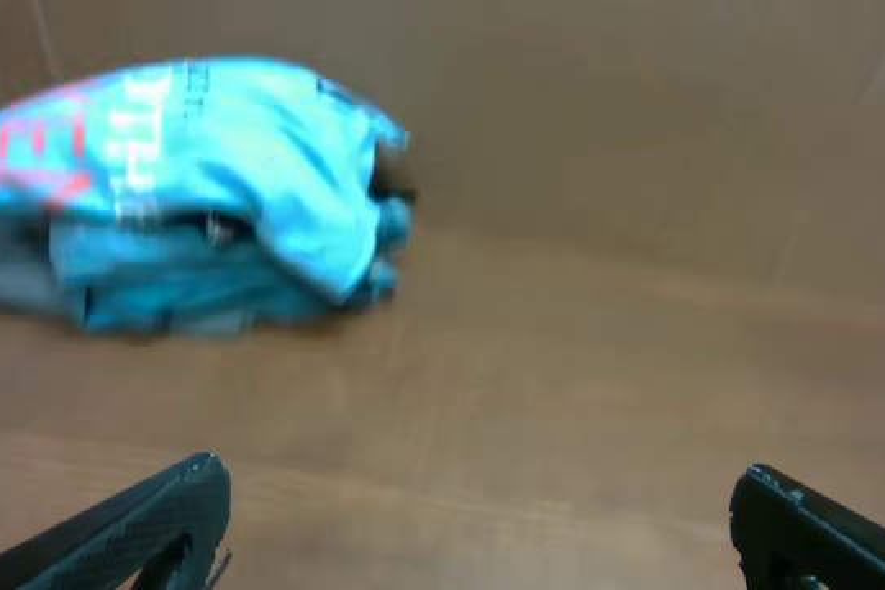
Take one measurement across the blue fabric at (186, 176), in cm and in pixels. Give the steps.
Actual span: about 19.2 cm
Endpoints: (178, 63), (199, 329)
Span in the image = sqrt((199 - 178)^2 + (329 - 63)^2) = 267 px
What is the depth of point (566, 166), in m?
0.578
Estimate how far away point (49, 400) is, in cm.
30.5
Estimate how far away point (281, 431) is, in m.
0.316
